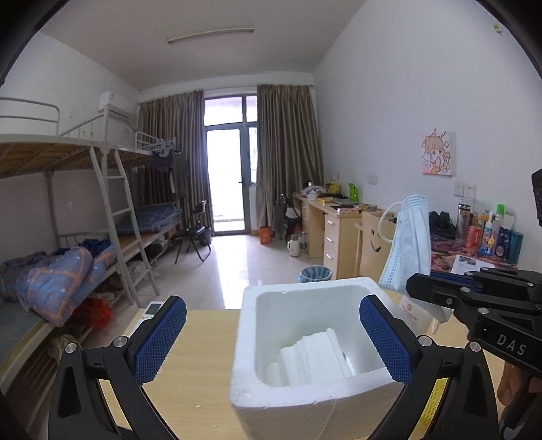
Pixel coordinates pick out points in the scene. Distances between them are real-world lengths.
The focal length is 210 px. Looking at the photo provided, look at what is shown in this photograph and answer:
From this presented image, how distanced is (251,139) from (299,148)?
2.833 feet

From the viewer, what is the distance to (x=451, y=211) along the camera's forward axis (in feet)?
3.169

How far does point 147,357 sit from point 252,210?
3.722 metres

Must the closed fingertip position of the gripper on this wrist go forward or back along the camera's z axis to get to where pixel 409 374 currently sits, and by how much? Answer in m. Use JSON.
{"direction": "back", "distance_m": 0.076}

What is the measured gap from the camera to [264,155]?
131.75 inches

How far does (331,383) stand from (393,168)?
75.02 inches

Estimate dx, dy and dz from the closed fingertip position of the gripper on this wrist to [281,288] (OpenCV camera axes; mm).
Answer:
(12, 33, 133)

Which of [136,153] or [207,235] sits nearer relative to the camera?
[136,153]

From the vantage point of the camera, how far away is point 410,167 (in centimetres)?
133.1

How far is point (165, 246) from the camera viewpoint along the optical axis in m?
2.784

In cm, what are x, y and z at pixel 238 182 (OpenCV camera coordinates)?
(-61.0, -94.9, 362.4)

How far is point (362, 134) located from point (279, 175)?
170.2 cm

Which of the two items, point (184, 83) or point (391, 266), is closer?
point (391, 266)

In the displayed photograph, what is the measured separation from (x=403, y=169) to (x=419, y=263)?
1714mm

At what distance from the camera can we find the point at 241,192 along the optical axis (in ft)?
11.986

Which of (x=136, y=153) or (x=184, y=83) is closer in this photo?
(x=136, y=153)

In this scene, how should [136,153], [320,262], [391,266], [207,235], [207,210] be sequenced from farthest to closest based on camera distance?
[207,210], [207,235], [320,262], [136,153], [391,266]

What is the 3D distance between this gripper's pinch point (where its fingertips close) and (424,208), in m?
0.146

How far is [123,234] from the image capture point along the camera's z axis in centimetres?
234.6

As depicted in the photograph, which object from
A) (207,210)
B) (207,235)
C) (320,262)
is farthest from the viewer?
(207,210)

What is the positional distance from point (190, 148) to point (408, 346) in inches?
148.20

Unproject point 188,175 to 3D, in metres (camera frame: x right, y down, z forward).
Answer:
(-1.444, -1.022, 3.261)

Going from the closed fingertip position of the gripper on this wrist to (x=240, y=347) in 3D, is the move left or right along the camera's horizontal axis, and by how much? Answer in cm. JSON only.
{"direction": "left", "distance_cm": 2.8}

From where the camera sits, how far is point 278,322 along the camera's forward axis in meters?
0.263

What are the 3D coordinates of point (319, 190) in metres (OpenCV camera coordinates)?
(0.637, -0.616, 2.751)

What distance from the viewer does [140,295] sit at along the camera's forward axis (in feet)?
5.750

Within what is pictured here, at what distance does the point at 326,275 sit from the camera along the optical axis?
5.490 feet
